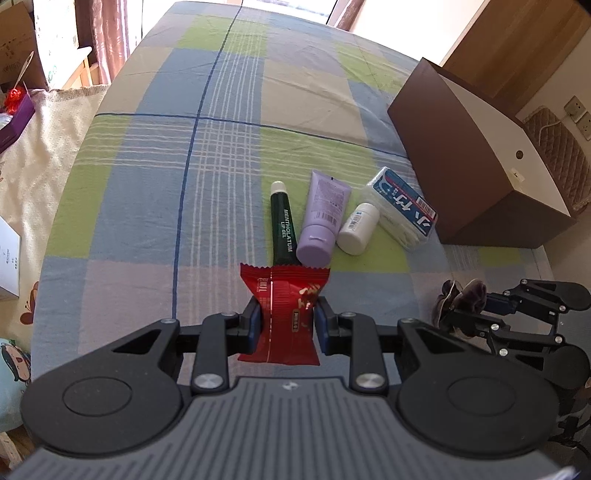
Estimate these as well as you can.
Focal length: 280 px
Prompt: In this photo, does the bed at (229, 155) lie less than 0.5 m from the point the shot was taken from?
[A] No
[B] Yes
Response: B

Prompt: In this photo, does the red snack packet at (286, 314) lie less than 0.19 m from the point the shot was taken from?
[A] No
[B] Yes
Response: B

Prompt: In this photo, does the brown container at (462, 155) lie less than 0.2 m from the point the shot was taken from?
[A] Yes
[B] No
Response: B

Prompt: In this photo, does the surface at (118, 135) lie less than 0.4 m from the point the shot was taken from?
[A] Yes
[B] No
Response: A

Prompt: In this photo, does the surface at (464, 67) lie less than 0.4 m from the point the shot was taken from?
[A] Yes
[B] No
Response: B

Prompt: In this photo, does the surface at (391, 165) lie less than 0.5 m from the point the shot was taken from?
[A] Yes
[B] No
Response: A

